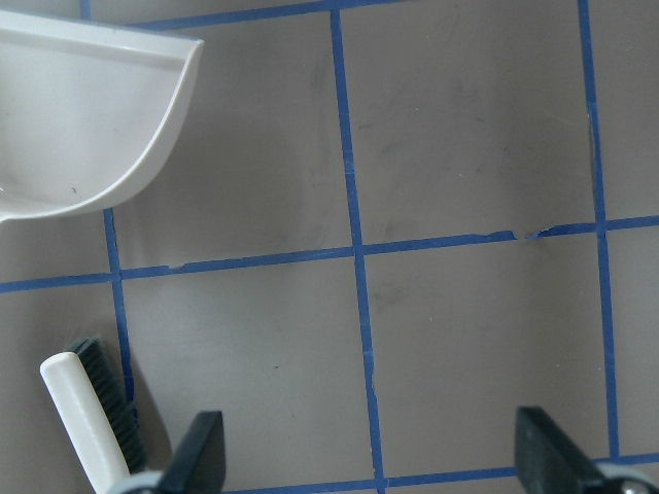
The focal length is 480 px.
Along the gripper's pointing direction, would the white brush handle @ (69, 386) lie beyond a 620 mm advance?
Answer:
no
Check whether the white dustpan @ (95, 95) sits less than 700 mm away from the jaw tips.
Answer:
yes
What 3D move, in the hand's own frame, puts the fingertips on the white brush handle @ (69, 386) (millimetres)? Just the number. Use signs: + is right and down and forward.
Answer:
-249, 92, 261
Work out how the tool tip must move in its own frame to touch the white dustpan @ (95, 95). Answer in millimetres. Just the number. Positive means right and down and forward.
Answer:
-242, -177, 317
